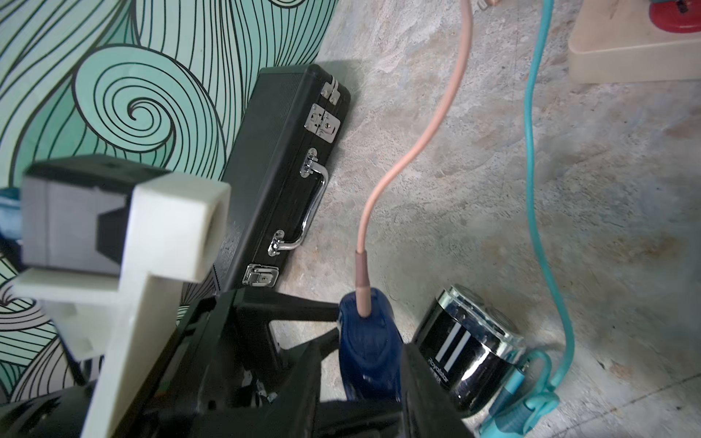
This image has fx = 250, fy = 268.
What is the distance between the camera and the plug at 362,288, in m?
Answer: Approximately 0.118 meters.
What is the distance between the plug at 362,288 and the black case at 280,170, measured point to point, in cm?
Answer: The distance is about 21.3 centimeters.
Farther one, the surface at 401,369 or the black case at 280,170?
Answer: That would be the black case at 280,170.
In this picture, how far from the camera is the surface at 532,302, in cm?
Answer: 15.5 centimeters or so.
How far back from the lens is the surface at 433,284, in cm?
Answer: 20.0 centimeters, roughly.
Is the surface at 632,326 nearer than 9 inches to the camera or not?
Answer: Yes.
